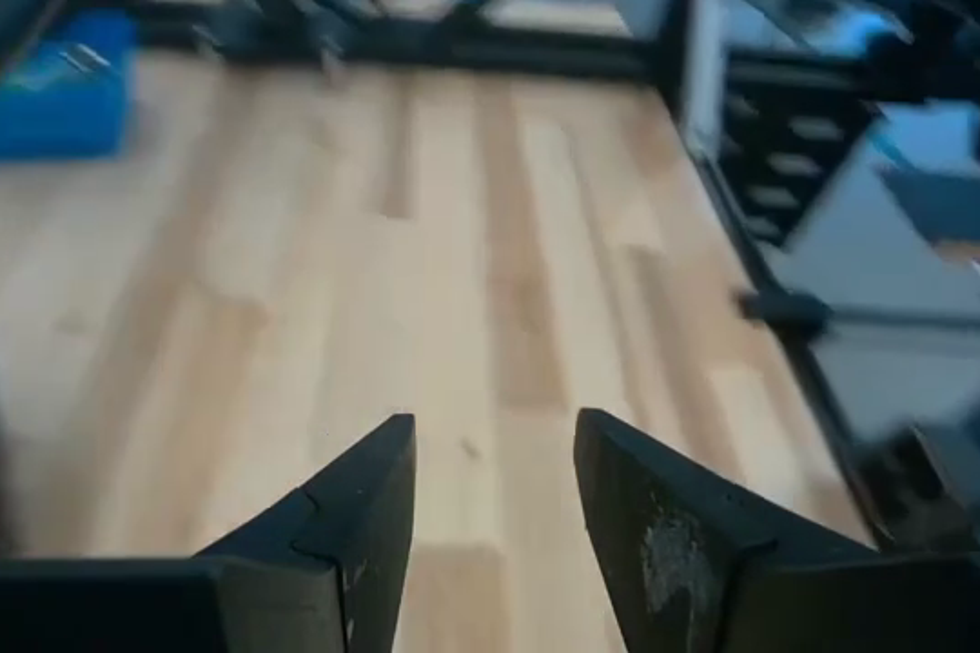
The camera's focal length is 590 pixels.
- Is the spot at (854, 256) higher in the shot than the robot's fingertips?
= yes
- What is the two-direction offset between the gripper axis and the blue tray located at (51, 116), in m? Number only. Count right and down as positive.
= -0.280, -0.058
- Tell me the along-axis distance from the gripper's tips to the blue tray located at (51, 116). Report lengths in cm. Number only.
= 32.3
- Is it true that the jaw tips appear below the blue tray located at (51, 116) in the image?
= yes
